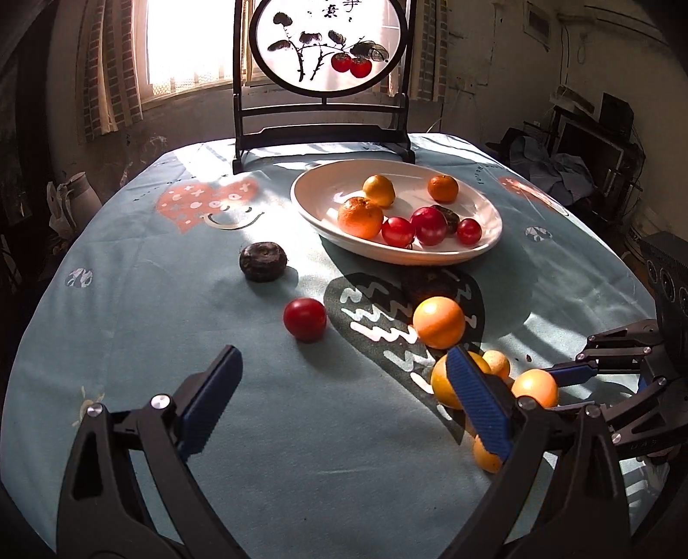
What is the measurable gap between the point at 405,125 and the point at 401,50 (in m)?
0.171

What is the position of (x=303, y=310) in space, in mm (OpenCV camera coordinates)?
(-28, 21, 180)

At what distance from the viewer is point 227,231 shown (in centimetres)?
28.1

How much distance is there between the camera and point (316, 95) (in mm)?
431

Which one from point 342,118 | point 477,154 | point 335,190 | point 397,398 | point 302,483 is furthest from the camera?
point 342,118

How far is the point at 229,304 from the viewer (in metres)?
0.205

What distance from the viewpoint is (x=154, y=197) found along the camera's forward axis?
0.319 metres

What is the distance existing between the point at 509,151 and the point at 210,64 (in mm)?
1356

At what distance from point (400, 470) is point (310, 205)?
0.903ft

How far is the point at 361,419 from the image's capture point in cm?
14.8

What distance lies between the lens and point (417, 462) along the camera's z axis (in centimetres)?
12.6

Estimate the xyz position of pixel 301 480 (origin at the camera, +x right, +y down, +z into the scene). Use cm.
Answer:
(-2.4, 11.3, 11.6)

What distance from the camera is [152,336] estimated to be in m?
0.172

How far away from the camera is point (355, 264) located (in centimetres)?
24.9

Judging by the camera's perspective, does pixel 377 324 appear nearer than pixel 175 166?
Yes

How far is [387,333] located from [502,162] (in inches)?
49.64

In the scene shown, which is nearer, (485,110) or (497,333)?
(497,333)

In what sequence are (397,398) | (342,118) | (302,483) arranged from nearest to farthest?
1. (302,483)
2. (397,398)
3. (342,118)

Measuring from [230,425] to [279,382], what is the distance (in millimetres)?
45

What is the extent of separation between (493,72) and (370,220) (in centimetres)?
144.8

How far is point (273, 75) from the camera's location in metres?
0.392

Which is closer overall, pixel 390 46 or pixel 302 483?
pixel 302 483

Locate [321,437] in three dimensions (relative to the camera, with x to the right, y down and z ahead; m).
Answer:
(-0.013, 0.094, 0.138)
